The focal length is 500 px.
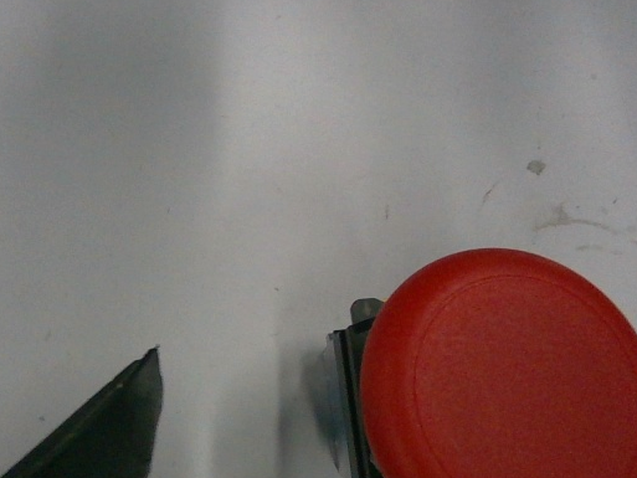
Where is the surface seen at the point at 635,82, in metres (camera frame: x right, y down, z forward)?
(0.103, -0.051, 0.168)

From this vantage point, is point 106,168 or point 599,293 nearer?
point 599,293

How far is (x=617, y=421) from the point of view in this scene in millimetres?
63

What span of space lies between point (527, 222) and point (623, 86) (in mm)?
64

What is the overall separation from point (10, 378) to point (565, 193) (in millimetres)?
159

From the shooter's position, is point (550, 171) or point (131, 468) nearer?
point (131, 468)

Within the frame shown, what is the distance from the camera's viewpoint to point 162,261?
129 millimetres

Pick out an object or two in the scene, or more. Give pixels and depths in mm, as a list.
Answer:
- red button [512,399]: 62 mm

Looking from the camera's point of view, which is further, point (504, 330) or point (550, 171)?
point (550, 171)

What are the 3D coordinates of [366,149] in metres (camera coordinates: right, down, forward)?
(0.014, -0.026, 0.148)

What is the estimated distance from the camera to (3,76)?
0.146 m

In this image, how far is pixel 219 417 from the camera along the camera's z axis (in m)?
0.117

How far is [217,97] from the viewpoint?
0.149 meters

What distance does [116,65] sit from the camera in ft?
0.493

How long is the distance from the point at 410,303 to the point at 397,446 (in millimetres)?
18

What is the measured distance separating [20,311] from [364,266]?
88mm

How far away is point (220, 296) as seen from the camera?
0.420ft

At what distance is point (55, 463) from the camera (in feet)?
0.224
